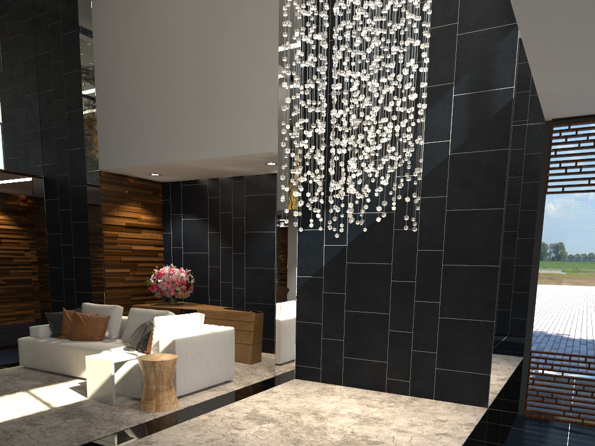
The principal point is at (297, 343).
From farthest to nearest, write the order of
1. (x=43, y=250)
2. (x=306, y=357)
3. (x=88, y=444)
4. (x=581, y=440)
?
(x=43, y=250) > (x=306, y=357) > (x=581, y=440) > (x=88, y=444)

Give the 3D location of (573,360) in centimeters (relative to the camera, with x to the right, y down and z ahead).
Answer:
(260, 16, 471)

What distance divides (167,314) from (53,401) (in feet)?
5.42

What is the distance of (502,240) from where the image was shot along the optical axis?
16.3 ft

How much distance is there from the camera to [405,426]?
15.1 feet

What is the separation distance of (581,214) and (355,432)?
288 centimetres

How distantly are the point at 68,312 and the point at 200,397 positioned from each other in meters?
2.48

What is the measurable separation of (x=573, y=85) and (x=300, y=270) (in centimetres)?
333

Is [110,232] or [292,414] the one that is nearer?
[292,414]

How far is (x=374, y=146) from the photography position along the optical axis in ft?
13.1

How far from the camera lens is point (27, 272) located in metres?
11.2

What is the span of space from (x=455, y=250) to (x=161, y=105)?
4.51 meters

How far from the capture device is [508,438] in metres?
4.36

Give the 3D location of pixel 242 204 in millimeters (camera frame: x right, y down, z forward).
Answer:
(-883, -2215, 7971)

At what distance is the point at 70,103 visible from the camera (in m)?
7.76

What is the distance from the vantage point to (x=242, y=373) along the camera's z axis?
6.62 m

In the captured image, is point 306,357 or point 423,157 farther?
point 306,357

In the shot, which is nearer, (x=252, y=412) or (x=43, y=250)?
(x=252, y=412)

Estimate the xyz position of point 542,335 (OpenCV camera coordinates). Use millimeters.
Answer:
(2396, -72, 4889)

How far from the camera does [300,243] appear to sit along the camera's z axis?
6.08 metres

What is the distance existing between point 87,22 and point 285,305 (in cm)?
525

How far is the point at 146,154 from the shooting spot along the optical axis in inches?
280

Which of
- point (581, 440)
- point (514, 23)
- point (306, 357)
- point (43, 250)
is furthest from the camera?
point (43, 250)
